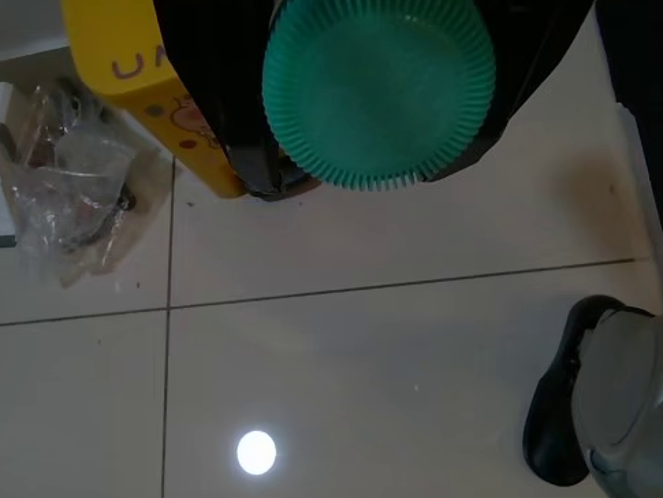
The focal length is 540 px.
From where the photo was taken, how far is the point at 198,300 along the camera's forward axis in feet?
2.033

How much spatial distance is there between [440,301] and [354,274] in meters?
0.096

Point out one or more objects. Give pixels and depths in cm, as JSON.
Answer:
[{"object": "green ribbed cap", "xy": [379, 64], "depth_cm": 6.7}, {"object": "yellow box", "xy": [114, 41], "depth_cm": 41.8}]

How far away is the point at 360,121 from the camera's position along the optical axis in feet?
0.233

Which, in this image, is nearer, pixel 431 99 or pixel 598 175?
pixel 431 99

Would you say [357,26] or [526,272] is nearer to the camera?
[357,26]

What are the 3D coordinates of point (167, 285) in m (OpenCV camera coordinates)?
(-0.194, 0.043, 0.631)

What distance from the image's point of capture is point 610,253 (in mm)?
558

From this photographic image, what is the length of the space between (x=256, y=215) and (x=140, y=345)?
0.668 ft

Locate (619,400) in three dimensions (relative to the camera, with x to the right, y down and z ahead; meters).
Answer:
(0.135, 0.071, 0.260)

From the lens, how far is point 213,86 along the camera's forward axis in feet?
0.241

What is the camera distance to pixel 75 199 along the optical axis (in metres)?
0.646

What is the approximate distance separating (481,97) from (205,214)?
598mm

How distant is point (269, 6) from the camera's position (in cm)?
6.8

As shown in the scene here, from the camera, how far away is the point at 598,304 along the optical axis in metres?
0.536

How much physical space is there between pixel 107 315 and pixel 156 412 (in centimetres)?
13.2

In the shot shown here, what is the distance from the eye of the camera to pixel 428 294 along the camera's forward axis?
0.575 meters

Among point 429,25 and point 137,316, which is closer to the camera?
point 429,25
